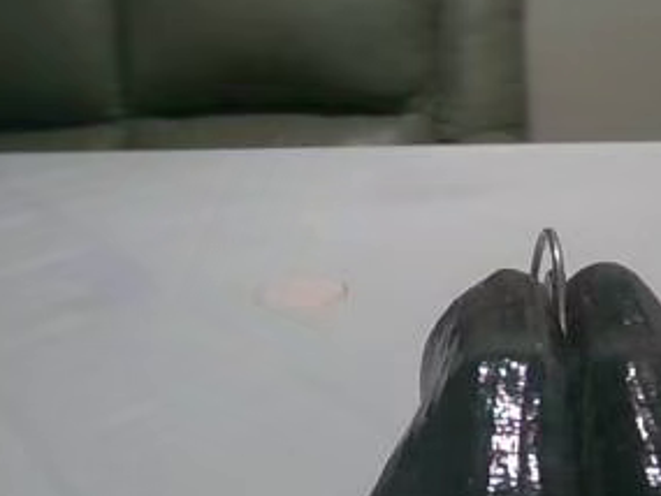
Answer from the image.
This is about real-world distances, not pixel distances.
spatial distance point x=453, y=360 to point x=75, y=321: 43.7 centimetres
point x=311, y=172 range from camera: 83.9 centimetres
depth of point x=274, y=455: 34.7 centimetres
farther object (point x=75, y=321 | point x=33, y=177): Point x=33, y=177
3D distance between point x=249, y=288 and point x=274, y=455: 18.3 centimetres
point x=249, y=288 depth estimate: 52.1 centimetres
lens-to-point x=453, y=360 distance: 7.8 centimetres
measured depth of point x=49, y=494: 33.4 centimetres
